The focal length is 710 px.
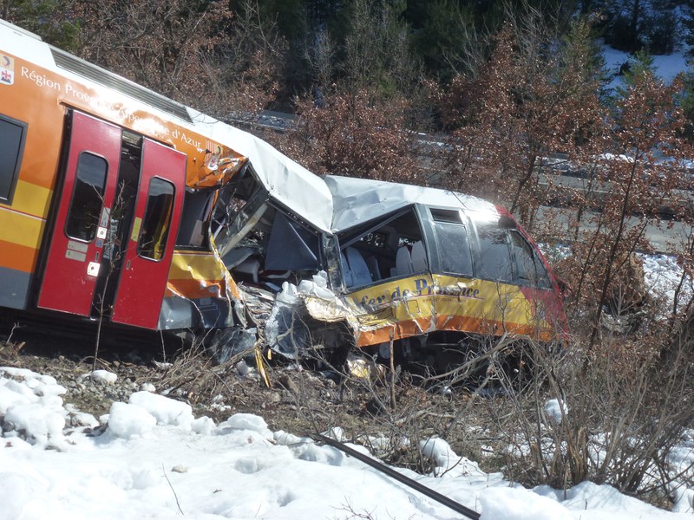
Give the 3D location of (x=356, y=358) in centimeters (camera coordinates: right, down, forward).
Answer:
(10, 107, 775)

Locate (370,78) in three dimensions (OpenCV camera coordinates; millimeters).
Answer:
(725, -5525, 21703)

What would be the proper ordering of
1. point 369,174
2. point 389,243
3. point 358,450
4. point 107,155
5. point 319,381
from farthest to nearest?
point 369,174, point 389,243, point 319,381, point 107,155, point 358,450

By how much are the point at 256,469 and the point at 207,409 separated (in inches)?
66.8

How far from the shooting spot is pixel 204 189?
24.4ft

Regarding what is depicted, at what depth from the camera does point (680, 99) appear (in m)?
26.4

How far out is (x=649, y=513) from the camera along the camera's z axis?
449 cm

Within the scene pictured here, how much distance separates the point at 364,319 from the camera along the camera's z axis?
26.0 feet

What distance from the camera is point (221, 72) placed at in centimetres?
1775

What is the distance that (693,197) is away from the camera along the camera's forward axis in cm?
1303

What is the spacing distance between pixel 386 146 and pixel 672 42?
33530mm

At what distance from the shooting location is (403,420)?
574 centimetres

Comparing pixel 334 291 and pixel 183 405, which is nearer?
pixel 183 405

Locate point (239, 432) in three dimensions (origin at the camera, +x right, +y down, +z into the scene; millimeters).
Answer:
(-834, 1348, 5559)

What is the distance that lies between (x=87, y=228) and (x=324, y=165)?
28.9 feet

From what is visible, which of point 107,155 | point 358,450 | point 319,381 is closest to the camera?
point 358,450

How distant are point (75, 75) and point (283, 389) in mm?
3579

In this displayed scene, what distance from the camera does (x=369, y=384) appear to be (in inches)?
239

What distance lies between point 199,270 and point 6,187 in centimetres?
206

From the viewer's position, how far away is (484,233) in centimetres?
878

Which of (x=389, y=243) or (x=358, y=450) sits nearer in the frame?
(x=358, y=450)

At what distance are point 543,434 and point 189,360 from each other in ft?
11.4

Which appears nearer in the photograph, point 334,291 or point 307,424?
point 307,424
